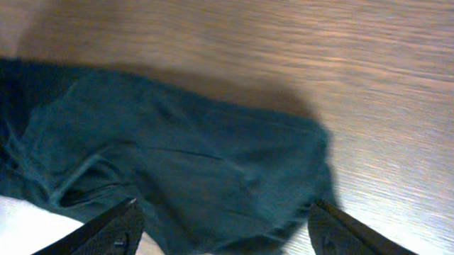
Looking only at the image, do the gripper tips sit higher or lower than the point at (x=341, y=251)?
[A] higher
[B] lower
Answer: A
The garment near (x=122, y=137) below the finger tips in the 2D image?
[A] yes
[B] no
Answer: B
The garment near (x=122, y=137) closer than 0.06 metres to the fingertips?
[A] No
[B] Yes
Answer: A
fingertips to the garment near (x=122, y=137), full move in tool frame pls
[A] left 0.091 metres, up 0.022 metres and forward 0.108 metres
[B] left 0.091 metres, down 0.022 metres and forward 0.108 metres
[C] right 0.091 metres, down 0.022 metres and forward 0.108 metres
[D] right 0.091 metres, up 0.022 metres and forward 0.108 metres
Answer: B
